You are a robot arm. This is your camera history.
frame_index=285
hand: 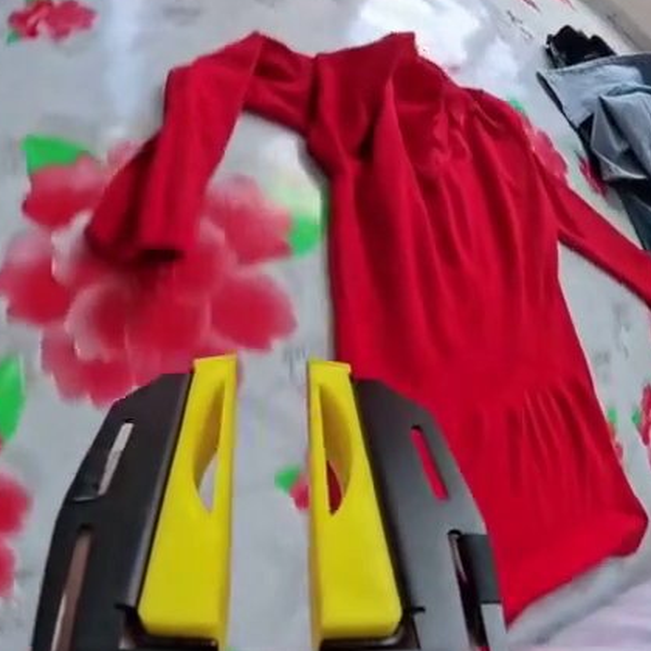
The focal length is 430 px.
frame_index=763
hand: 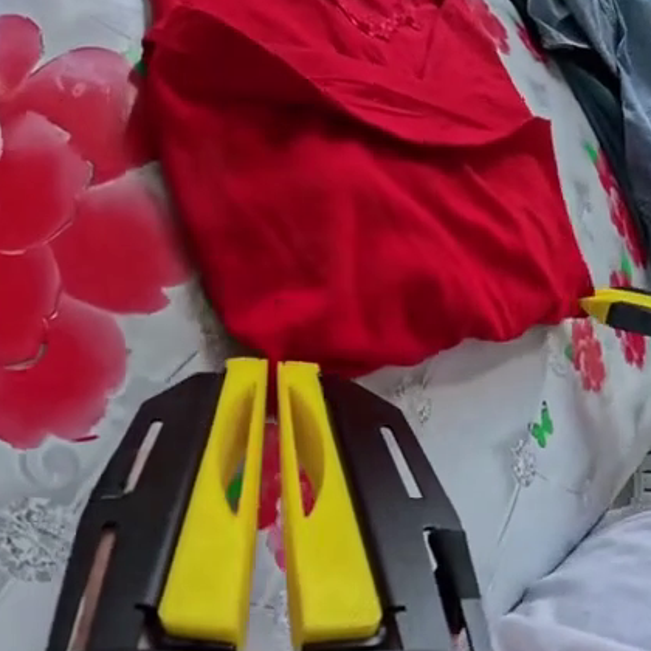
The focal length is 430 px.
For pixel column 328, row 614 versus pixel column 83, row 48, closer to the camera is pixel column 328, row 614.
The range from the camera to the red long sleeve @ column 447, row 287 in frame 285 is 15.0in.
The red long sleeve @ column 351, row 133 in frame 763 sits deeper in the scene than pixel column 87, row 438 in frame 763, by 3.6in.
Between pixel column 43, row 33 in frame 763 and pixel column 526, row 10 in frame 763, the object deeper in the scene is pixel column 526, row 10 in frame 763.
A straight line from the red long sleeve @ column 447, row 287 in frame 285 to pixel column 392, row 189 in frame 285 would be 3.9in long.
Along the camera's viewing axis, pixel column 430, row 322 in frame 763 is 8.9in out.
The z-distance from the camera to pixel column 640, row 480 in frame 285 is 17.7in.
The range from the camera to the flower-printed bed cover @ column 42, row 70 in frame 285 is 11.1in.
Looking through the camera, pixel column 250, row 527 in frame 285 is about 9.7in away.
